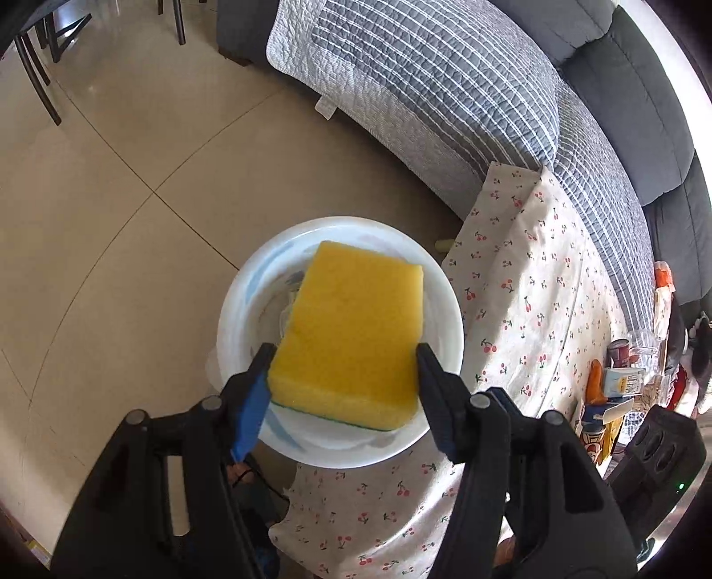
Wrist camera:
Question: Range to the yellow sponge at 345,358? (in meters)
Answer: 0.105 m

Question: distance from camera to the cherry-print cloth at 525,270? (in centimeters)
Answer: 24.5 cm

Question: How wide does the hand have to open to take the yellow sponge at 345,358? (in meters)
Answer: 0.054 m

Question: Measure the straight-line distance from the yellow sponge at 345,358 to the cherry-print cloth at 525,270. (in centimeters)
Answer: 24.1 cm

